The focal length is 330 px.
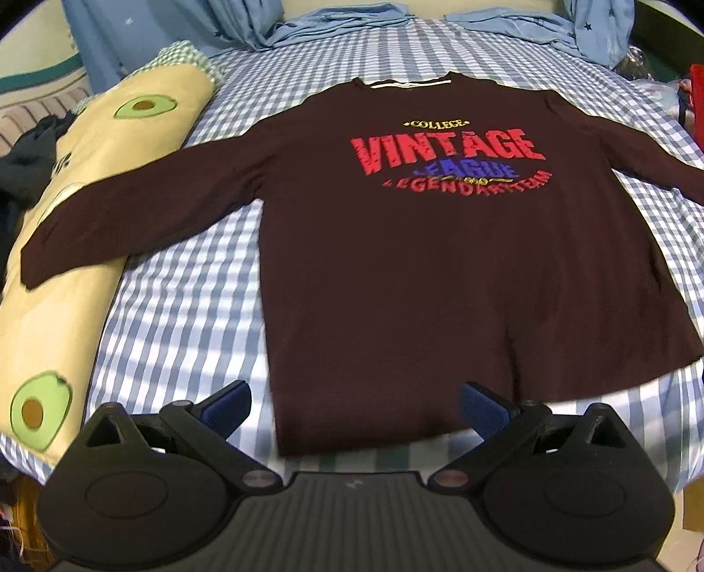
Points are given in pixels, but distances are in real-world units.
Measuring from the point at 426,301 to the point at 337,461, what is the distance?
165 millimetres

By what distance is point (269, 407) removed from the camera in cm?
28.9

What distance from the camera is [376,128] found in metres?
0.471

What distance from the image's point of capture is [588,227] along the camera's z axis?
1.051 ft

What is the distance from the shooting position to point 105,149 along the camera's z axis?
399mm

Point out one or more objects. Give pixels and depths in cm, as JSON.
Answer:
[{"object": "checked bed", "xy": [185, 308], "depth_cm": 35.9}]

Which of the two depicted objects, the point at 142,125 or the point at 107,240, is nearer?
the point at 107,240

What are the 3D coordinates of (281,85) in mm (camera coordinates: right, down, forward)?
(-179, -532, 639)

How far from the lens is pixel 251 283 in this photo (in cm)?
36.2

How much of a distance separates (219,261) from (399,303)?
0.235m

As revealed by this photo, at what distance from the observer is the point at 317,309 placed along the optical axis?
0.316 meters

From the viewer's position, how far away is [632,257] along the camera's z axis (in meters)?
0.291

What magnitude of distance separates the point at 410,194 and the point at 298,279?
0.537ft

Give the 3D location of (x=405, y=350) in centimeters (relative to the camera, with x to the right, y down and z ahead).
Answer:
(4.3, 3.8, 28.1)

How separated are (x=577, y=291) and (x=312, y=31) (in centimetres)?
116.1

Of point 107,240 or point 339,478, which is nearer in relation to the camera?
point 339,478

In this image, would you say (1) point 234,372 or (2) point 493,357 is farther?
(1) point 234,372

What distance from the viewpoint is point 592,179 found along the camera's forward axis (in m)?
0.359
